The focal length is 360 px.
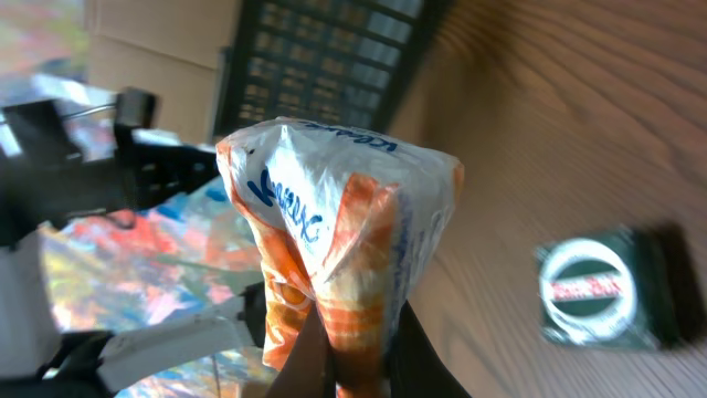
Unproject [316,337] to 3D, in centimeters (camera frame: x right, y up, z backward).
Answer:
(-0.7, -2.8, -7.2)

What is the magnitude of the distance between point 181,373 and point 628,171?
1.73m

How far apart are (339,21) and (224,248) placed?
87.0 centimetres

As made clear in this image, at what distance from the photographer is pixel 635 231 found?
0.19 m

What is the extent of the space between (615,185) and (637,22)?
112 mm

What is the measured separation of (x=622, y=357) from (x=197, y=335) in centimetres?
47.4

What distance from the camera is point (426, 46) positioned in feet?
1.73

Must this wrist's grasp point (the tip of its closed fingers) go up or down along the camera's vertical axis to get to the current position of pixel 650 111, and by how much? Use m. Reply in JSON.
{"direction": "up", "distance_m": 0.088}

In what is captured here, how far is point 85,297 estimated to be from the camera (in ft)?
3.81

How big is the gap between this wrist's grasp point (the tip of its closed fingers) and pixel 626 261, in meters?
0.17

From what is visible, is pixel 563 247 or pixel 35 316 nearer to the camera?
pixel 563 247

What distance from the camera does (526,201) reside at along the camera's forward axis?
0.968 ft

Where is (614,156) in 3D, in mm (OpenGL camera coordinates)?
(173, 27, -232)

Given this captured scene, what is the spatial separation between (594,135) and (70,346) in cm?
65.3

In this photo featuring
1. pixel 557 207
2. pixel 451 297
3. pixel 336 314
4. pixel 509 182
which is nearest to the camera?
pixel 336 314

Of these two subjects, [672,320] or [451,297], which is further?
[451,297]

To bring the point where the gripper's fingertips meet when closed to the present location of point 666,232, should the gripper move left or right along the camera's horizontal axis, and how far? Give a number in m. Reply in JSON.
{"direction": "right", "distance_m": 0.175}

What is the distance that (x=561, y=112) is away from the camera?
0.28 meters

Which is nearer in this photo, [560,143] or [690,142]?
[690,142]

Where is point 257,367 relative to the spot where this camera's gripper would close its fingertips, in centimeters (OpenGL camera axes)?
(-40.2, -70.7, -145.9)

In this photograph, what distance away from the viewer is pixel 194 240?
43.93 inches

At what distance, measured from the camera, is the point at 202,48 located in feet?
2.67

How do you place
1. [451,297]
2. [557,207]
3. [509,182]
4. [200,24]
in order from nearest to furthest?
[557,207] < [509,182] < [451,297] < [200,24]

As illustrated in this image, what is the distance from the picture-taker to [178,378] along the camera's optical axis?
4.955 ft

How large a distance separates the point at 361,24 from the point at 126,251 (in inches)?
40.03

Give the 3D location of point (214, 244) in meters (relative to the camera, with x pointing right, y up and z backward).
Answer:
(-0.430, -0.151, -1.137)

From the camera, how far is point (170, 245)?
1.11 m
